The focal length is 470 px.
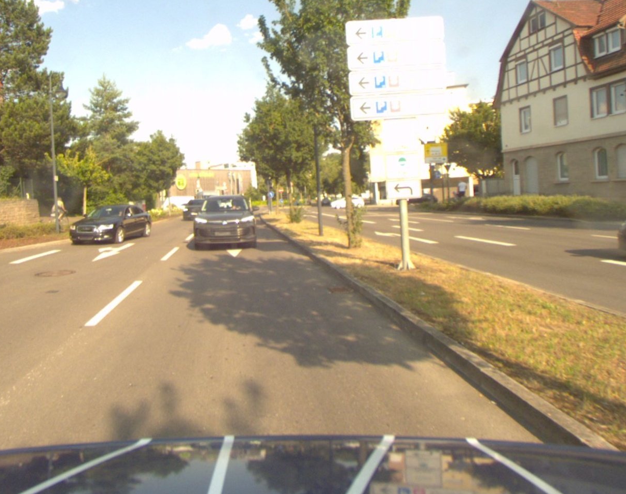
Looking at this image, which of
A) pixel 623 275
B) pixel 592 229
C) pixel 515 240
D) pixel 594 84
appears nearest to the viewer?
pixel 623 275

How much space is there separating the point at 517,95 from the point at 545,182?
5.71 meters

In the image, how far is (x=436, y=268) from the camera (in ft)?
31.5

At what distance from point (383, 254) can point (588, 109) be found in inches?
778

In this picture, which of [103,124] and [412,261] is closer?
[412,261]

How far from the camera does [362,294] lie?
734 centimetres

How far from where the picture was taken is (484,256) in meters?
12.2

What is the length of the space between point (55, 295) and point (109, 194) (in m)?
30.4

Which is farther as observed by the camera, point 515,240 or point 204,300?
point 515,240

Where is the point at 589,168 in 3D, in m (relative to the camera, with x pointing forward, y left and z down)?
(26.35, -13.41, -4.14)

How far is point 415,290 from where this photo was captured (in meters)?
7.59

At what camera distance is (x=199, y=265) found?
440 inches

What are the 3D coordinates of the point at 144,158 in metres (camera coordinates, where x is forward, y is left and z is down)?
(33.57, 12.93, -6.64)

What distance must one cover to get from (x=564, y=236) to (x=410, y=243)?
5.17 metres

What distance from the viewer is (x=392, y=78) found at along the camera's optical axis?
834cm

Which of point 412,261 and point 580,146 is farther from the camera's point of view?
point 580,146

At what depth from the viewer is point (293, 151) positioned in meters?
20.2

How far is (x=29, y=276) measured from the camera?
9.81m

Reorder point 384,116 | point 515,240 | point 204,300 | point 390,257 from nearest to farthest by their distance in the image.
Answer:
point 204,300 < point 384,116 < point 390,257 < point 515,240

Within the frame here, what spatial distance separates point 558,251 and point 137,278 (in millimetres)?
10154

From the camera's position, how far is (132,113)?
37.8m

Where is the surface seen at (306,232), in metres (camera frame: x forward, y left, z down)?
(18.54, 0.46, -0.60)

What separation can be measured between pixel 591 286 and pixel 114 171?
3549cm
